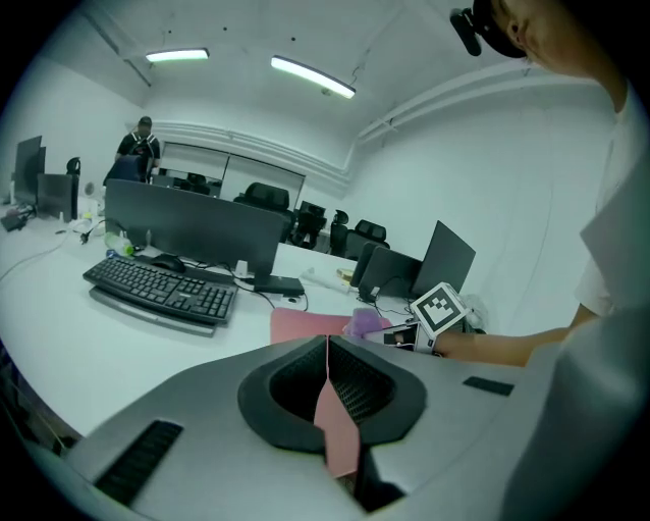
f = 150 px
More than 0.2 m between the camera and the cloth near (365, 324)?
yes
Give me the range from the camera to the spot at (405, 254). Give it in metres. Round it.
1.7
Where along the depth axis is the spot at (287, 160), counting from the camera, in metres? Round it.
2.8
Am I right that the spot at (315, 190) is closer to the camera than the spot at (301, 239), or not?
no
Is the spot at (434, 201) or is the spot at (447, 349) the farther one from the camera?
spot at (434, 201)
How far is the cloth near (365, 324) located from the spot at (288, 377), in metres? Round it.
0.3
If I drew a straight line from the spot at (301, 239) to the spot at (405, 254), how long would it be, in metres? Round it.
1.8
